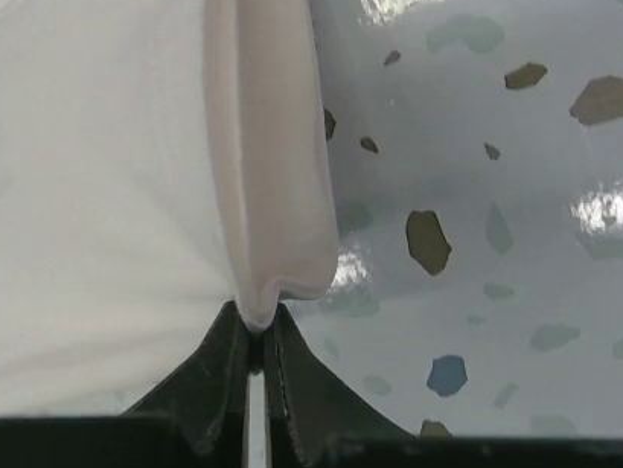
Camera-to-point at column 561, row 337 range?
Close to 7.2 inches.
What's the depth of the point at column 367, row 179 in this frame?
Roughly 7.3 inches.
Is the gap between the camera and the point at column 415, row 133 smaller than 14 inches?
yes
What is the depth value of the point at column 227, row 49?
About 6.6 inches from the camera.
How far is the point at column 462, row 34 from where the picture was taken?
The point at column 462, row 34 sits about 6.5 inches away.
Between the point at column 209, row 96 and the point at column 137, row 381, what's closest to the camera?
Closer: the point at column 209, row 96
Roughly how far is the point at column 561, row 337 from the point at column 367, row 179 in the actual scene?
About 2.9 inches.
